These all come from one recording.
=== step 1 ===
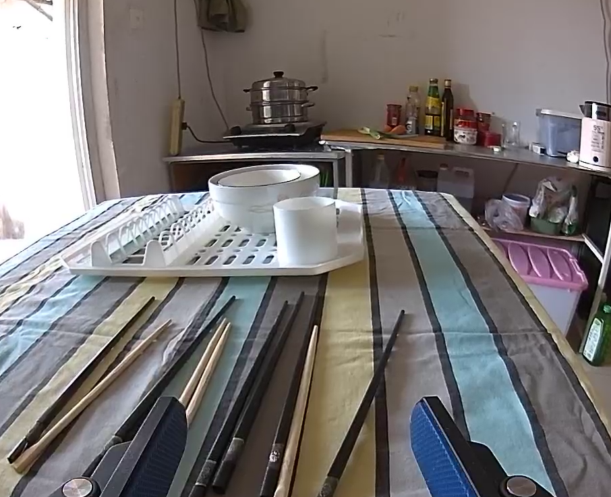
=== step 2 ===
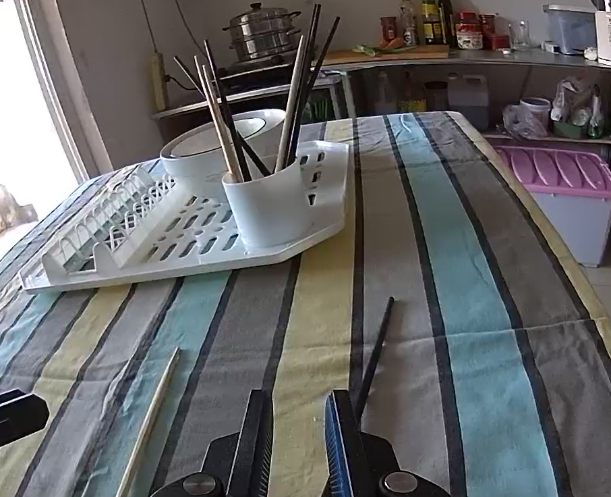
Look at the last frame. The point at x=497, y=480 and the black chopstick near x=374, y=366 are 0.1 meters apart.
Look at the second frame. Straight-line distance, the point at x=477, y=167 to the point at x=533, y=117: 1.2 meters.
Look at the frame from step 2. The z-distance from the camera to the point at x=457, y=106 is 1.5 meters.
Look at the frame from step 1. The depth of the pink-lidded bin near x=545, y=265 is 1.4 meters.
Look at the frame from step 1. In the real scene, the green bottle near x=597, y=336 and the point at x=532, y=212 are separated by 0.6 meters, point to point.
